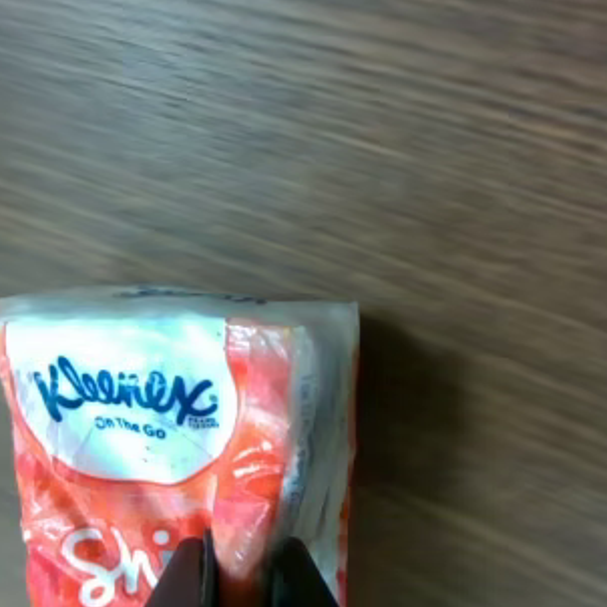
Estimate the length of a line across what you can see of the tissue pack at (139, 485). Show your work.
Real size ≈ 5.3 cm
Edges: (21, 498), (350, 463)
Apparent size = √((350 − 21)² + (498 − 463)²) = 331 px
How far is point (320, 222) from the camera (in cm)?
9.9
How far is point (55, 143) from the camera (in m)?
0.12
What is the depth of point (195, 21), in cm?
10.2
